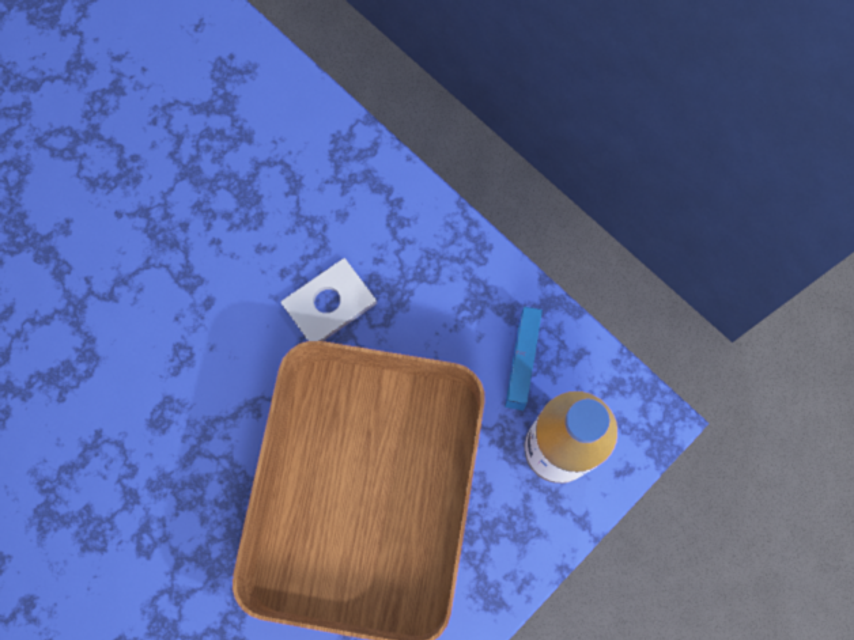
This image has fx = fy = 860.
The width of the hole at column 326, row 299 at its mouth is 0.027m.
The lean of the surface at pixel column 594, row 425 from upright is 90°.
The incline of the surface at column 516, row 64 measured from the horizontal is 90°.
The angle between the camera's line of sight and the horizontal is 75°.
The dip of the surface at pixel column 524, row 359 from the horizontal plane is 0°.
